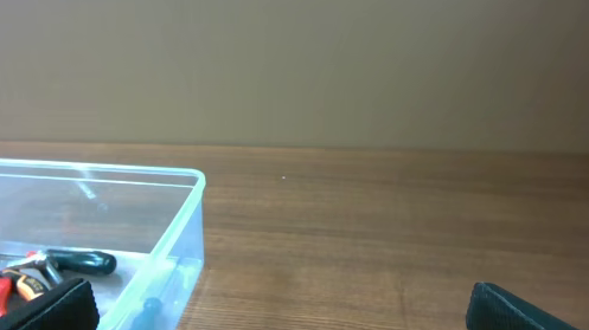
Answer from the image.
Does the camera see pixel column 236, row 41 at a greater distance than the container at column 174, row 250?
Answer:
Yep.
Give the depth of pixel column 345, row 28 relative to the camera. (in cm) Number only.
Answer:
54.2
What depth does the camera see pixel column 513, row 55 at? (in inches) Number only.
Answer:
21.3
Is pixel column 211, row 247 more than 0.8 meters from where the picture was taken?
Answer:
Nope.
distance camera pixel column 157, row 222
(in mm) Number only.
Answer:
361
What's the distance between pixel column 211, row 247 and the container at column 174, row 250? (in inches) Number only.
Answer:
5.2
